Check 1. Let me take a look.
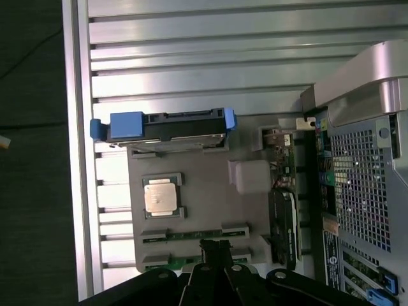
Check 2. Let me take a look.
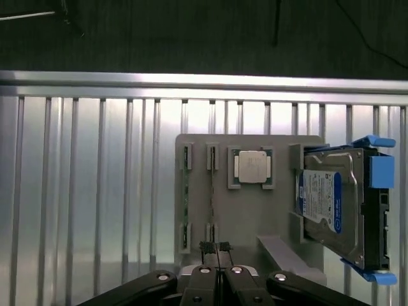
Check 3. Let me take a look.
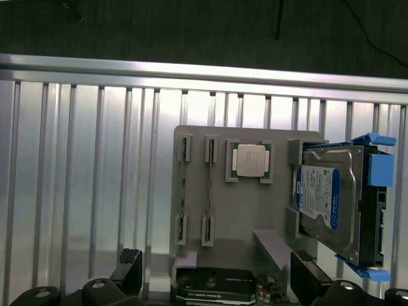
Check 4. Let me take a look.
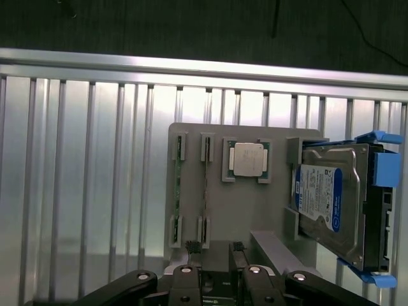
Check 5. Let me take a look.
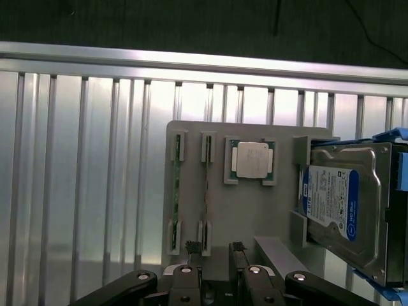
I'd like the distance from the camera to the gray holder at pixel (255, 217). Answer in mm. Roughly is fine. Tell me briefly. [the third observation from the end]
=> Depth: 352 millimetres.
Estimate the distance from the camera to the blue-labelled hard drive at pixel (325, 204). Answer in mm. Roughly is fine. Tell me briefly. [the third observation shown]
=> 257 millimetres.
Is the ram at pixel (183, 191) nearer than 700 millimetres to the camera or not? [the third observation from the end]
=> yes
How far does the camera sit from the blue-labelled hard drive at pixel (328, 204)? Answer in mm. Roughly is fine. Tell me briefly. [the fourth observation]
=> Roughly 243 millimetres.
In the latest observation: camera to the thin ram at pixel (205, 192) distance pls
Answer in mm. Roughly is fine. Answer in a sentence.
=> That's 312 millimetres.
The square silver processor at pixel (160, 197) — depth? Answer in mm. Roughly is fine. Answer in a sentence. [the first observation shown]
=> The camera is 340 millimetres from the square silver processor at pixel (160, 197).
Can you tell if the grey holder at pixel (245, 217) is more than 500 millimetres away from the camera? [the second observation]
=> no
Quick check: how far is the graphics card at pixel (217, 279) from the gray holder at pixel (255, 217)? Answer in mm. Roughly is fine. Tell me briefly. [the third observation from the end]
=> Close to 98 millimetres.
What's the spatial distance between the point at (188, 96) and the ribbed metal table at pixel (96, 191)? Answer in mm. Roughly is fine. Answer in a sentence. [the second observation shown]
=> The distance is about 191 millimetres.
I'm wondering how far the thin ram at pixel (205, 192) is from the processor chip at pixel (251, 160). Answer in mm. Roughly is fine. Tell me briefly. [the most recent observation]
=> ~69 millimetres
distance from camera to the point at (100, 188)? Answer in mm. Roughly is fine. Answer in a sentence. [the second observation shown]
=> Its depth is about 359 millimetres.
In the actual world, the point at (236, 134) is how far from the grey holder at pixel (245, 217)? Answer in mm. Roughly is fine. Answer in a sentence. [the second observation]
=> That's roughly 118 millimetres.
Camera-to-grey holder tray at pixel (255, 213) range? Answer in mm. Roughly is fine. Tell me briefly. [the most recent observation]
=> Estimated at 316 millimetres.
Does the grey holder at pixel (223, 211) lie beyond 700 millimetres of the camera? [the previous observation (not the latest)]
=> no
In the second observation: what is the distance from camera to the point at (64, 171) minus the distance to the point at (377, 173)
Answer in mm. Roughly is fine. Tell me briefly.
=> About 160 millimetres further away.
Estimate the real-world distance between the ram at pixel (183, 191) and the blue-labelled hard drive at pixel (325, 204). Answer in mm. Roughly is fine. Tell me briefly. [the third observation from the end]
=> Roughly 177 millimetres in a straight line.
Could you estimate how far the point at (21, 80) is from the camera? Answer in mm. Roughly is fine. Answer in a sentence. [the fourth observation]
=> It's about 337 millimetres away.
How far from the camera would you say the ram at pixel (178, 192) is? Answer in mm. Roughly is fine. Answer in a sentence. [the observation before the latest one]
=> The ram at pixel (178, 192) sits about 330 millimetres away.
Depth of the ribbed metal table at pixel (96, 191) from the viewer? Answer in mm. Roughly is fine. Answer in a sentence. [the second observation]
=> That's 359 millimetres.
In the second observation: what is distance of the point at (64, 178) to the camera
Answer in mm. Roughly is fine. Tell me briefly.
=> Depth: 359 millimetres.
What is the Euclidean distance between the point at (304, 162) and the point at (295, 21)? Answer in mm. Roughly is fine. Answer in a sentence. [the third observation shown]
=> They're about 1191 millimetres apart.
